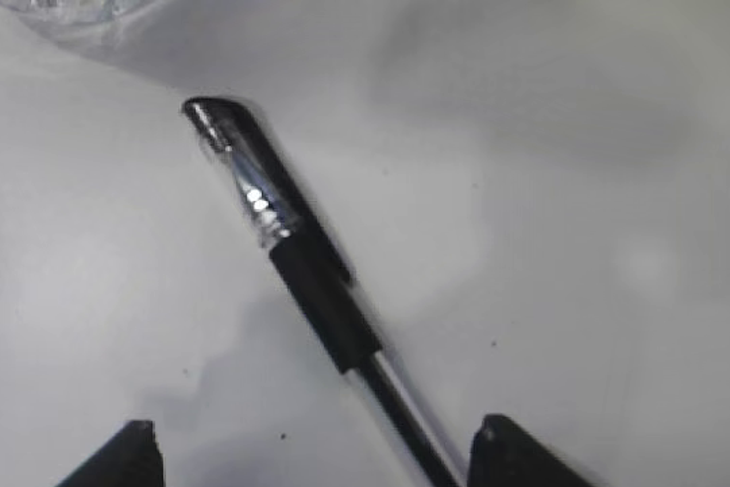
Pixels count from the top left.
What is the depth value of the black grip near 324,300 in metres? -> The black grip near 324,300 sits about 0.138 m away.
need width of the black grip near 324,300
Report lengths in metres. -> About 0.010 m across.
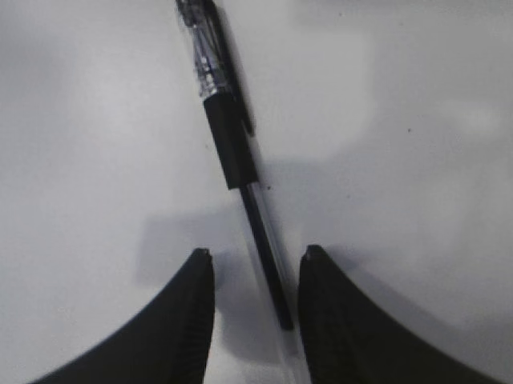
What is the depth value of the black grip near 230,139 in metres? -> The black grip near 230,139 sits about 0.122 m away.
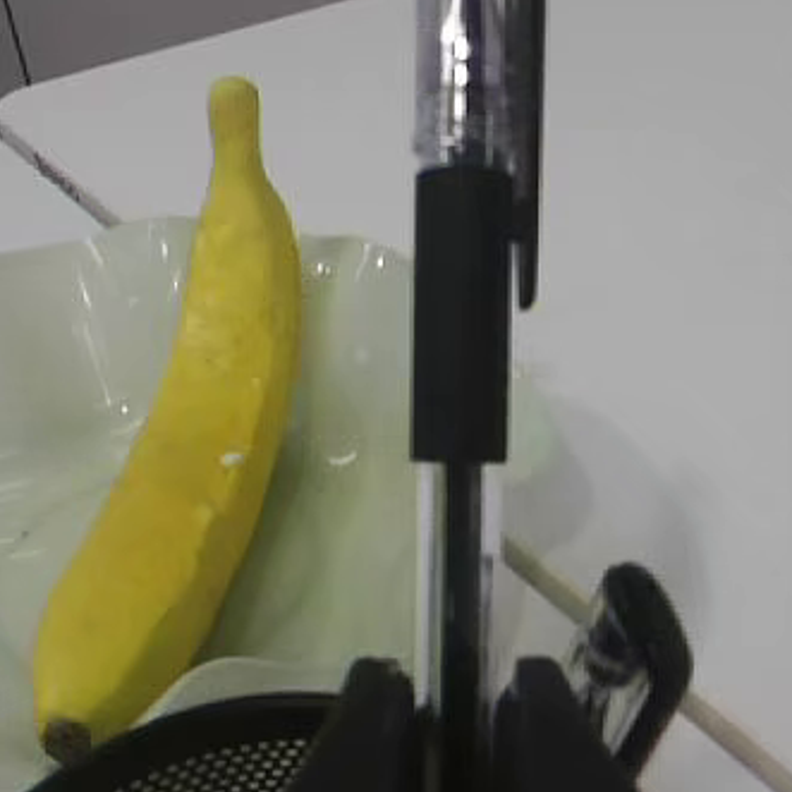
What is the depth value of the black grip near 462,276 in metres? -> The black grip near 462,276 sits about 0.101 m away.
